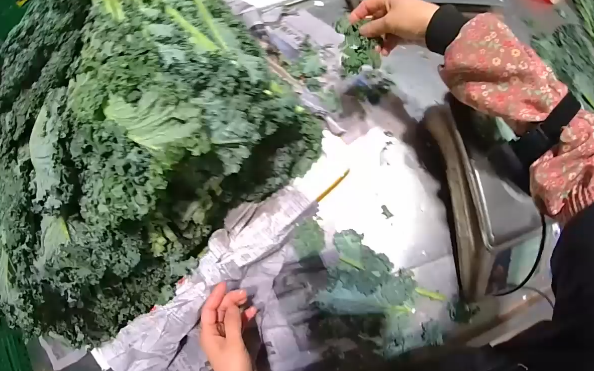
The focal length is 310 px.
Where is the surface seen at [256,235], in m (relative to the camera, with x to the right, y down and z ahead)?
(-0.059, 0.074, 0.450)

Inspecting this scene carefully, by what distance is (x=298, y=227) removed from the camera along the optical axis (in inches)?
18.71

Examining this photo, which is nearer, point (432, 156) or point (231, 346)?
point (231, 346)

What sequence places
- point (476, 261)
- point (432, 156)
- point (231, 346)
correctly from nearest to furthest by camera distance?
1. point (231, 346)
2. point (476, 261)
3. point (432, 156)

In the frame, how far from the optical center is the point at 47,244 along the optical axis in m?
0.26

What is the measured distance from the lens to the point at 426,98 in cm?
54.4

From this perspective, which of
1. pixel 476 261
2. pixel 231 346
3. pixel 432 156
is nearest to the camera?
pixel 231 346

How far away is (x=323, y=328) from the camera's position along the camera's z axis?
46.2 centimetres

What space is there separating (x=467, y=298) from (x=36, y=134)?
0.67 m

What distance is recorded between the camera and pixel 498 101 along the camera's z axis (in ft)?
0.79

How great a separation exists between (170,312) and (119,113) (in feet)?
1.04

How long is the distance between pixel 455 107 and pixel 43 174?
537 millimetres

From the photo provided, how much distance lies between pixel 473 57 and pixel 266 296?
43.1cm

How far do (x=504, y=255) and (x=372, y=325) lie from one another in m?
0.24

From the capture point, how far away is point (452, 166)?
447 millimetres

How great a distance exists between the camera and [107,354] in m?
0.40

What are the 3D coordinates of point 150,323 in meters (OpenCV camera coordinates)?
(-0.230, 0.221, 0.414)

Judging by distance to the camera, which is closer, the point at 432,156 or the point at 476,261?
the point at 476,261

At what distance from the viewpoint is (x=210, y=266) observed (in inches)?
16.76

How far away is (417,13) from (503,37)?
99mm

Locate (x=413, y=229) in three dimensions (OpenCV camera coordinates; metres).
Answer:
(0.197, 0.075, 0.495)

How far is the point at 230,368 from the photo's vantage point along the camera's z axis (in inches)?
12.41
